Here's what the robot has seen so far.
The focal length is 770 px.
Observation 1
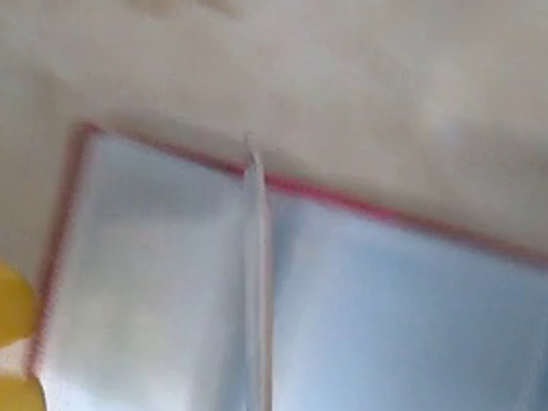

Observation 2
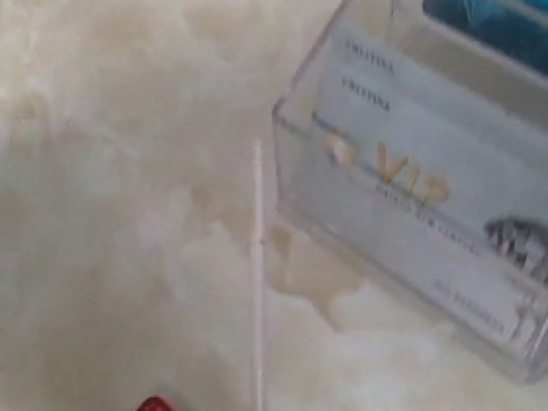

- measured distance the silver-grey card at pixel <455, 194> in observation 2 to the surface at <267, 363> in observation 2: 8.6 centimeters
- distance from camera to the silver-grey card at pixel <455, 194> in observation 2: 22.2 centimeters
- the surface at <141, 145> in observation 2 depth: 30.6 centimeters
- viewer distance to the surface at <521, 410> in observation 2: 22.9 centimeters
